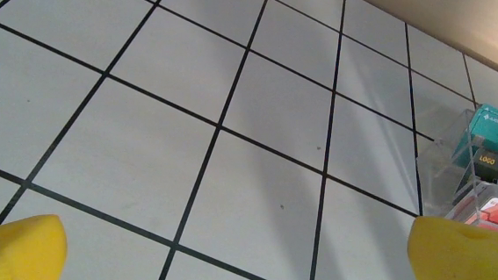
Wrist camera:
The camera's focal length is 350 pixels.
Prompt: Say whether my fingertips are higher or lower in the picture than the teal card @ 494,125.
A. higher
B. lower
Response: B.

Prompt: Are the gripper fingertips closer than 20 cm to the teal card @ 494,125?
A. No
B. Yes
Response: A.

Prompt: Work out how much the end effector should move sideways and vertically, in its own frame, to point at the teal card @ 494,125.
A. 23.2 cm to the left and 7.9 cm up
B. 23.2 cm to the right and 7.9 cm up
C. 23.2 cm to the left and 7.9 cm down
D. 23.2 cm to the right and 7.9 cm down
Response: D.

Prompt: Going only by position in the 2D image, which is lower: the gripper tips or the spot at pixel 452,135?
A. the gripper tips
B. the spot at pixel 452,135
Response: A.

